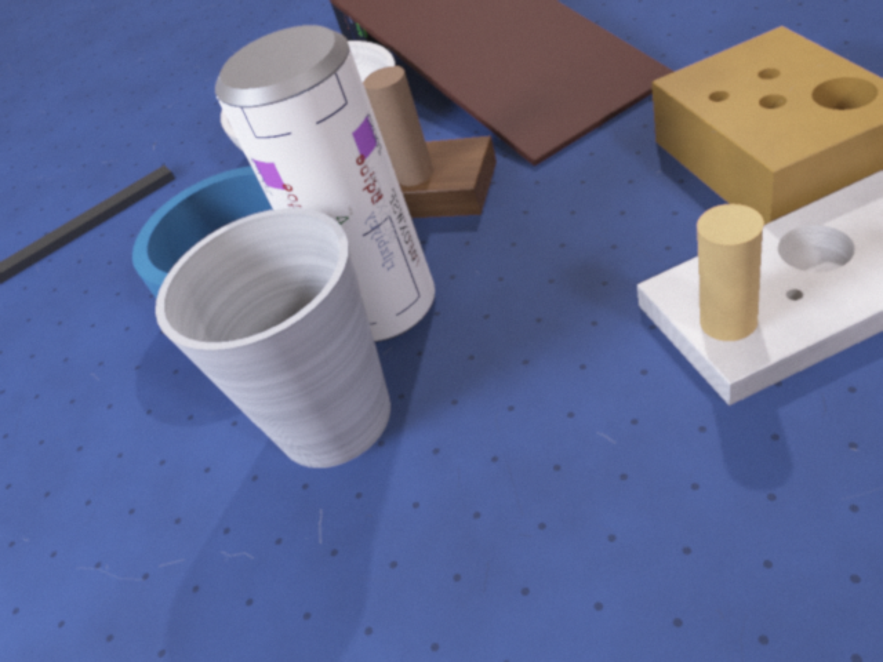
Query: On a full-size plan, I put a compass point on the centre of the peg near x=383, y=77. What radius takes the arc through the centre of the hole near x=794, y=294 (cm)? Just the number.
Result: 21
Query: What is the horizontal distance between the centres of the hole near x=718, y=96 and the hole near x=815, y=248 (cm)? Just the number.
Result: 9
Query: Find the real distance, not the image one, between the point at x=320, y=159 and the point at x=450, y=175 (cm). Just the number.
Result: 13
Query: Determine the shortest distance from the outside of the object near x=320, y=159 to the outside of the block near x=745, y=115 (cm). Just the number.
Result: 14
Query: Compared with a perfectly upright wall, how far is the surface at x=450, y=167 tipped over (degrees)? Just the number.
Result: 90
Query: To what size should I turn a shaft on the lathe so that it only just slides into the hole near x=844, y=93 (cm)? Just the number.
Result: 3
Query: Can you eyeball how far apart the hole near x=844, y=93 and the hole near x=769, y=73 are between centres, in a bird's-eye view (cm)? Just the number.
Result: 4
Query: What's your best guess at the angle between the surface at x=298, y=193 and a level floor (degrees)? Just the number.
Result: 90
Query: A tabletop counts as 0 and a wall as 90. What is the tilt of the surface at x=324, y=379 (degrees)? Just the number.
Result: 83
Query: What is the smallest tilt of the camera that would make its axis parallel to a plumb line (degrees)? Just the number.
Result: 46
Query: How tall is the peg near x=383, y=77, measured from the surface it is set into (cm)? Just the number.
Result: 6
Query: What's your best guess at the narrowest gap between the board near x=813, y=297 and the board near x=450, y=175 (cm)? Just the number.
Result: 11
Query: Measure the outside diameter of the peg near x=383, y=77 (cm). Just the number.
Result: 2
